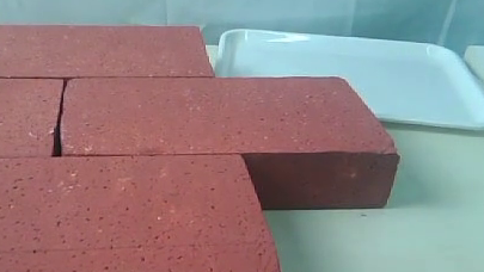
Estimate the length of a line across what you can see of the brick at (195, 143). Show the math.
Real span: about 23.1 cm
Endpoints: (62, 143), (393, 143)
Span in pixels = 393 - 62 = 331 px
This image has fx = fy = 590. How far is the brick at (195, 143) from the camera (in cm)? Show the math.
Distance from the camera = focal length * real span / span in pixels = 590 * 23.1 / 331 = 41.2 cm
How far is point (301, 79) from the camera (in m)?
0.496
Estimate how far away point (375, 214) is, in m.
0.429
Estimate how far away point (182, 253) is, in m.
0.316
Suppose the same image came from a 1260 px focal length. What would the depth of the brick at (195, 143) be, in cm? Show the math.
Distance from the camera = focal length * real span / span in pixels = 1260 * 23.1 / 331 = 87.9 cm
